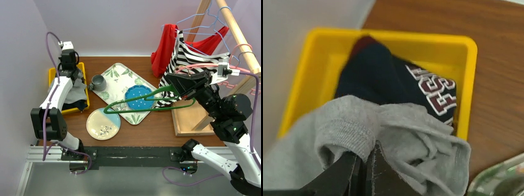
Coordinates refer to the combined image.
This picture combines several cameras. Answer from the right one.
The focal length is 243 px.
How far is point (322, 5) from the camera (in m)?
0.371
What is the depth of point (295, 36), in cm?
34.3
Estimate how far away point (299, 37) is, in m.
0.352
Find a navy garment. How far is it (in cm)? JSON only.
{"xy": [389, 78], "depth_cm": 27.8}
